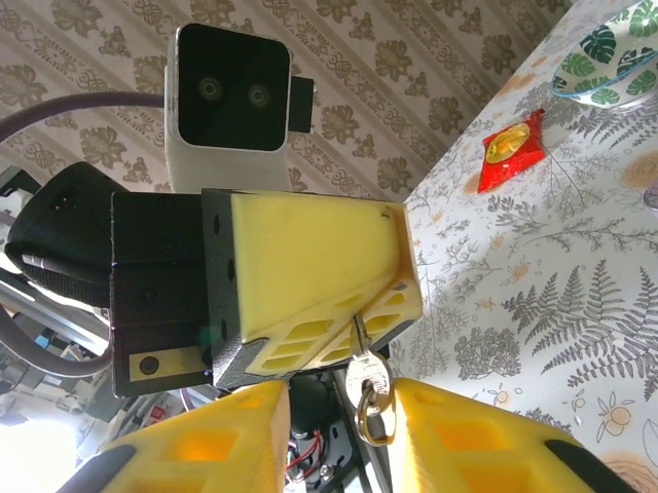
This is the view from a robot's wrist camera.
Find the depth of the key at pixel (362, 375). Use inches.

Somewhere near 3.8 in.

